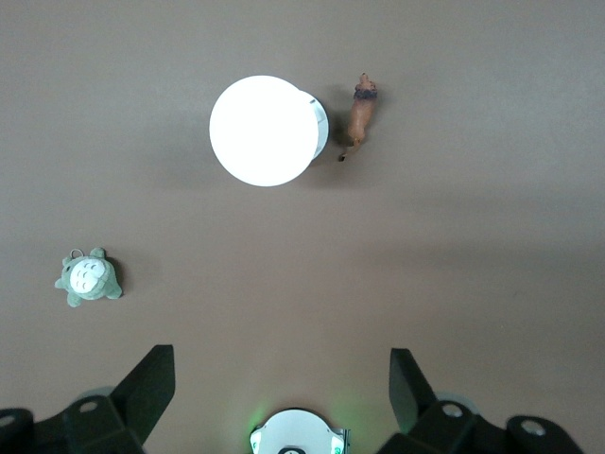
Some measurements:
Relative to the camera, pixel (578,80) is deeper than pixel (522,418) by 46 cm.
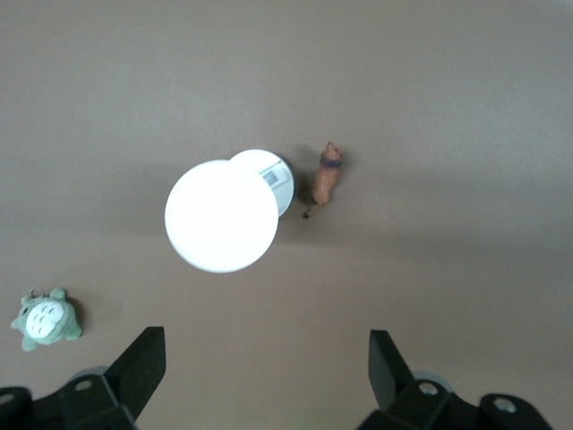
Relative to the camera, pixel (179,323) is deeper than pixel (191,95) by 9 cm.
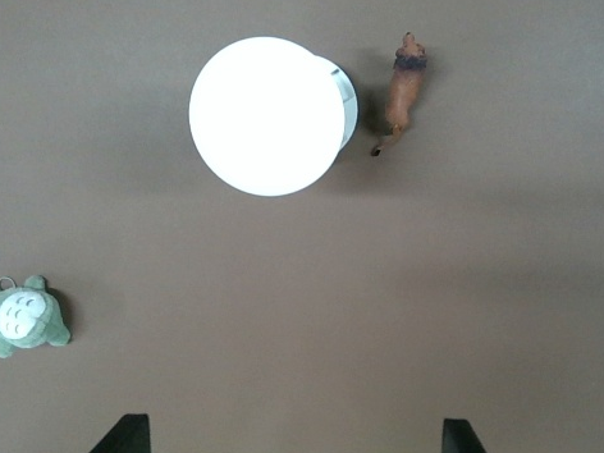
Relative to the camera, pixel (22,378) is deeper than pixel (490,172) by 13 cm.
